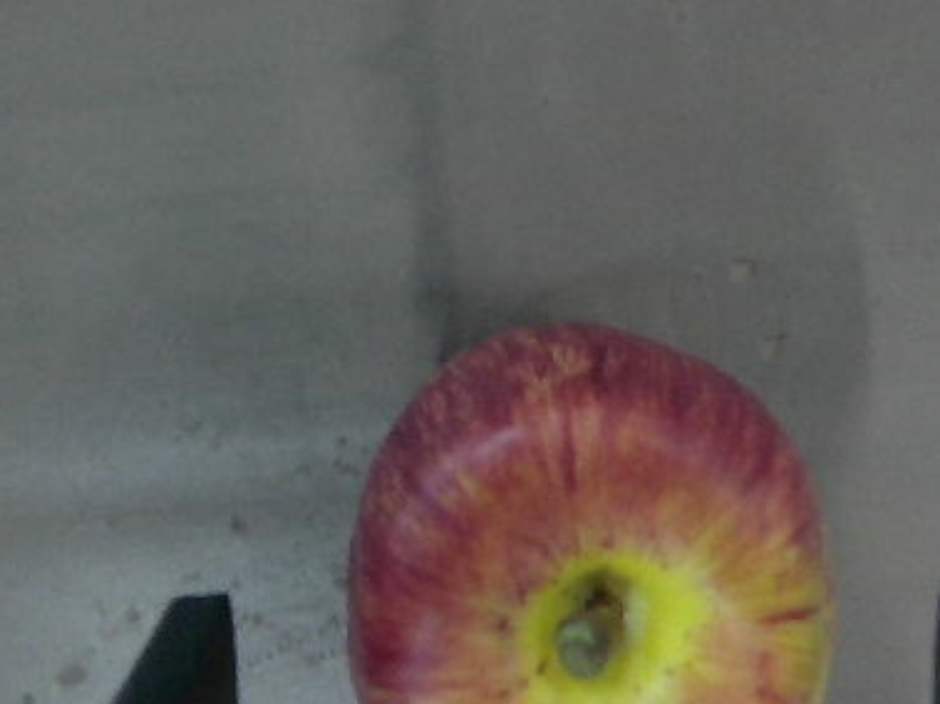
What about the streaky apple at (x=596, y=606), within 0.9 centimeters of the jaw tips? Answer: no
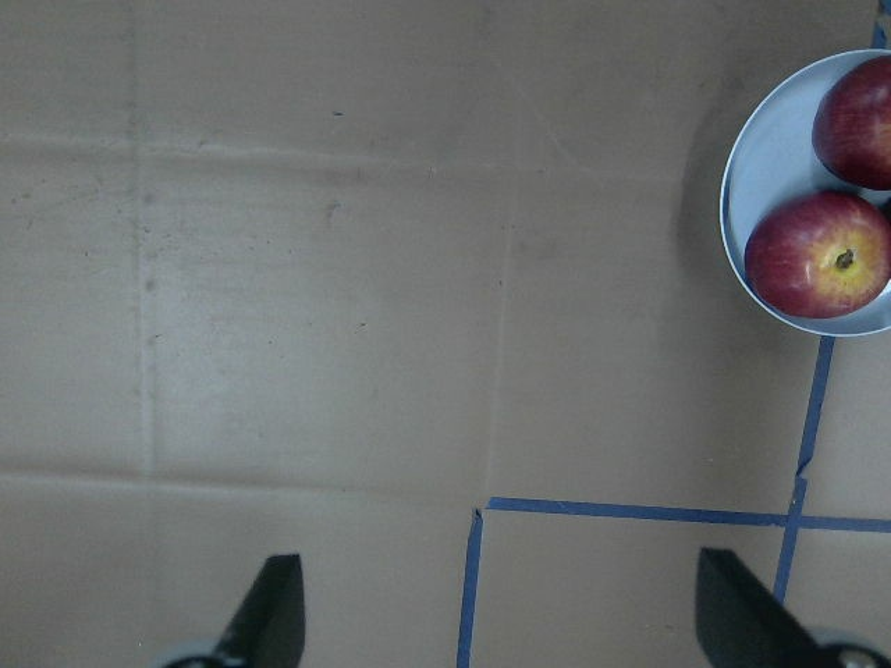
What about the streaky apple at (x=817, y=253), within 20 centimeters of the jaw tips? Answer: no
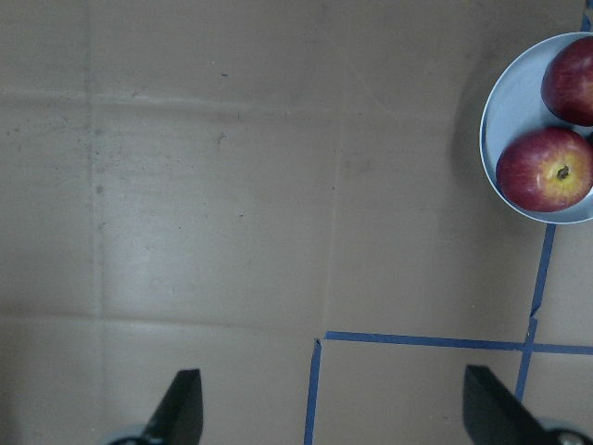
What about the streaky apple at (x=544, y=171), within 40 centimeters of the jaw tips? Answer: yes
